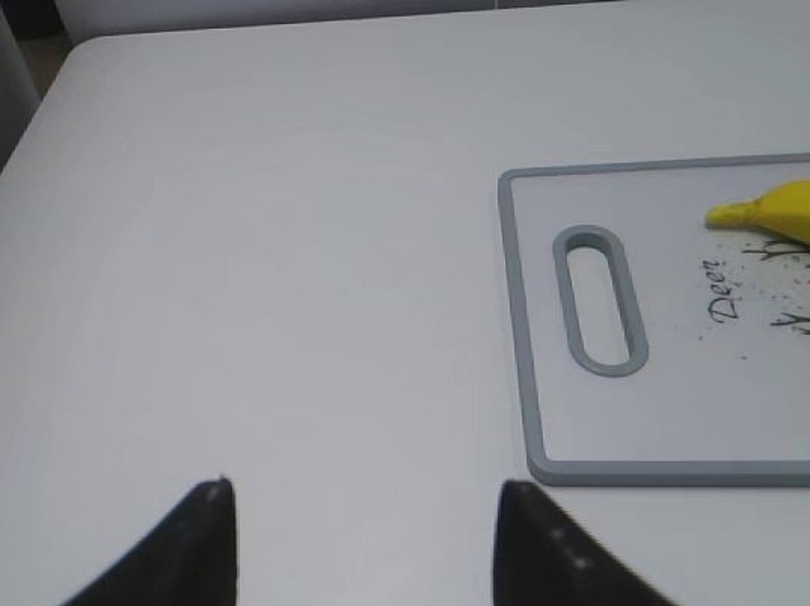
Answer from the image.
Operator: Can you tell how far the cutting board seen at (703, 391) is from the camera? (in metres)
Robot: 0.377
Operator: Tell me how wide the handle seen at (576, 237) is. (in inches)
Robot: 1.7
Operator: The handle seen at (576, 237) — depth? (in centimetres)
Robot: 45.4
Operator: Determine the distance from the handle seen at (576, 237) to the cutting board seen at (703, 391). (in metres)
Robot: 0.124
